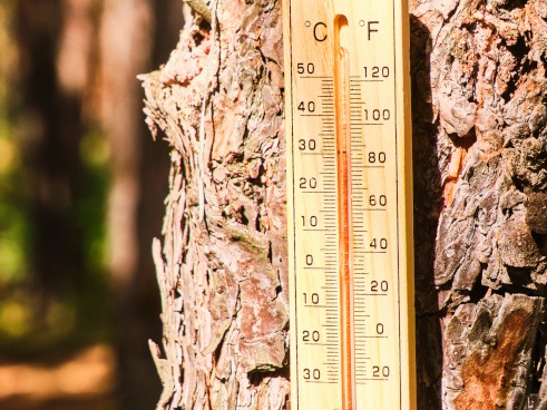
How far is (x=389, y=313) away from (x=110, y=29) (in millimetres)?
8433

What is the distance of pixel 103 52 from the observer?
596 inches

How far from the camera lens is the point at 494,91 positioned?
1.23 metres

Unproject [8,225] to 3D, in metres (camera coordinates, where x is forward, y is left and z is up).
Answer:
(14.98, 4.01, -0.32)

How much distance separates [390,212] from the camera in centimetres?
121

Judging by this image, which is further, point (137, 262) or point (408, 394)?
point (137, 262)

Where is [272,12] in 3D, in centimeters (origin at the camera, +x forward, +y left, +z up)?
(132, 0, 26)

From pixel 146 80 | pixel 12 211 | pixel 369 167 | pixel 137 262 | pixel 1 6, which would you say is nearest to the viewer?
pixel 369 167

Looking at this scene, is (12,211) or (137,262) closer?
(137,262)

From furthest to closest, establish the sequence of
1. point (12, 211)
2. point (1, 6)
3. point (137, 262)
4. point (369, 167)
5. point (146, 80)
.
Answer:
point (1, 6)
point (12, 211)
point (137, 262)
point (146, 80)
point (369, 167)

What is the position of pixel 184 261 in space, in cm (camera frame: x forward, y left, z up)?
(144, 13, -8)

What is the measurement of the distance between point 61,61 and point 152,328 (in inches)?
362

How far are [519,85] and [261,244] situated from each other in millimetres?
403

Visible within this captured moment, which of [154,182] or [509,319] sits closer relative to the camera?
[509,319]

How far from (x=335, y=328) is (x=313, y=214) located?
15 cm

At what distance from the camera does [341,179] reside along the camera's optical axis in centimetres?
123

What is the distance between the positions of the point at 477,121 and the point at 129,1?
4.69 m

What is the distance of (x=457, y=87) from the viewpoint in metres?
1.23

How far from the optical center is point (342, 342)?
4.07 feet

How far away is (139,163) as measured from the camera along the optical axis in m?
4.67

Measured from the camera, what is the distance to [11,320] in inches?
548

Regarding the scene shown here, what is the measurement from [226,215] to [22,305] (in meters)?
13.6

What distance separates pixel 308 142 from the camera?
125 centimetres
